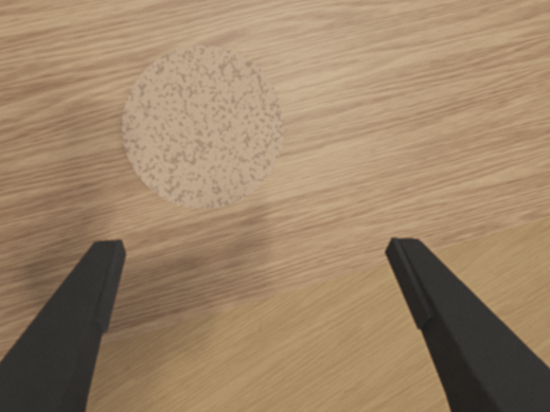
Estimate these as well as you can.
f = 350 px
1. Along the gripper's forward direction, how far do the fingertips have left to the coaster @ x=202, y=126?
107 mm.
2. Estimate the left/right move needed to align the gripper with the coaster @ x=202, y=126.
22 mm left.
3. For this image, determine the depth of pixel x=463, y=124.
232 mm.
